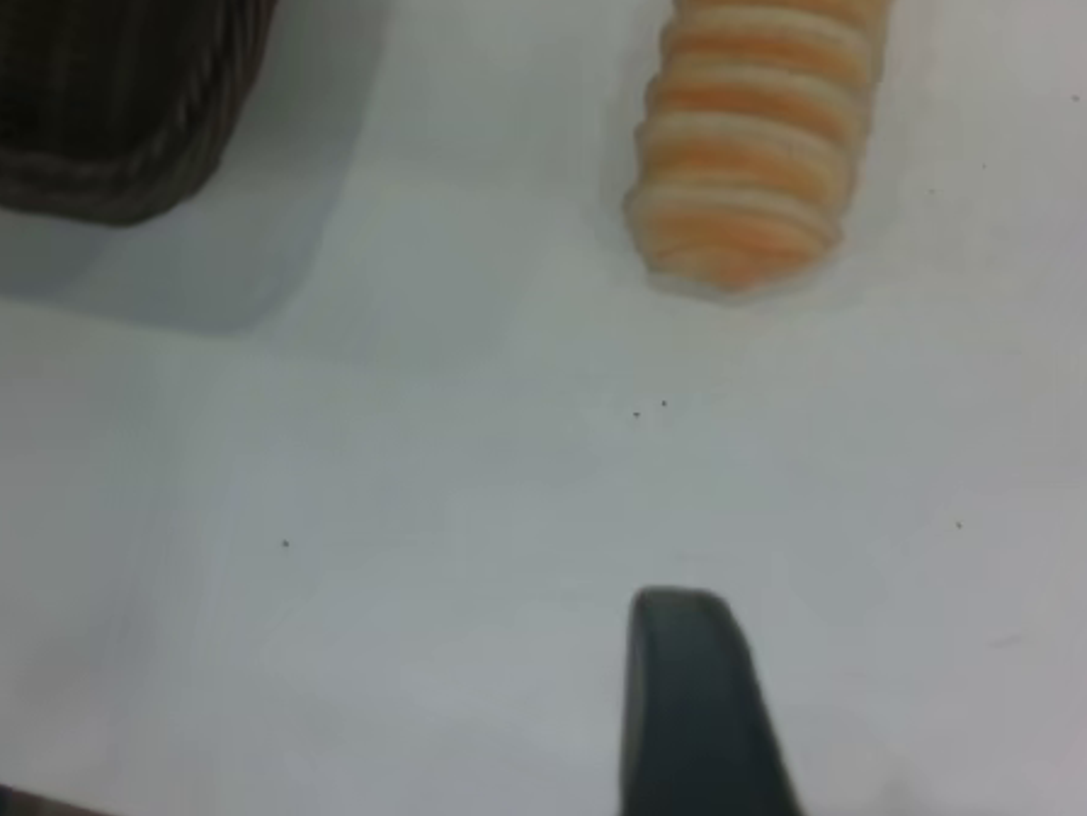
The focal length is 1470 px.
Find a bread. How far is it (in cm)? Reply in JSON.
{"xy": [765, 98], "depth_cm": 42.1}
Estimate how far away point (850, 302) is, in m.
0.445
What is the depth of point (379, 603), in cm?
43.5
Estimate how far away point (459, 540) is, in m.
0.437
